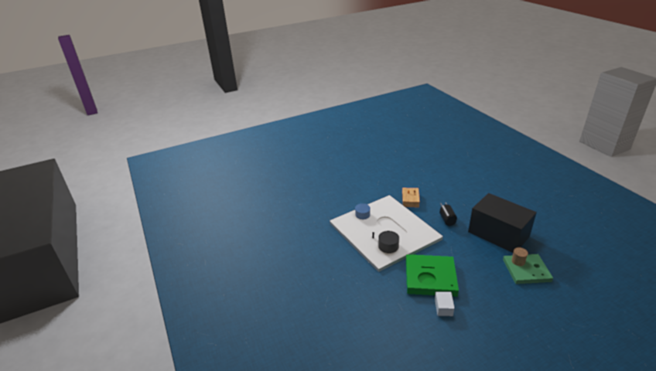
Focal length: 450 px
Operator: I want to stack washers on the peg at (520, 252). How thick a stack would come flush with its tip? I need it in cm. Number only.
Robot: 2.8
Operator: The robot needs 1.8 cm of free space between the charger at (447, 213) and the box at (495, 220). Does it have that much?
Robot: Yep.
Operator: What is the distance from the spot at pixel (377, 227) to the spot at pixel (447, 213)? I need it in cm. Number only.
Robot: 17.1
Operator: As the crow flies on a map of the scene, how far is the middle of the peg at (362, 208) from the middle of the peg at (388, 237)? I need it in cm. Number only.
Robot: 12.9
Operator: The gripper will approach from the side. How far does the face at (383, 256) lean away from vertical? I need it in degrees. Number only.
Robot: 89
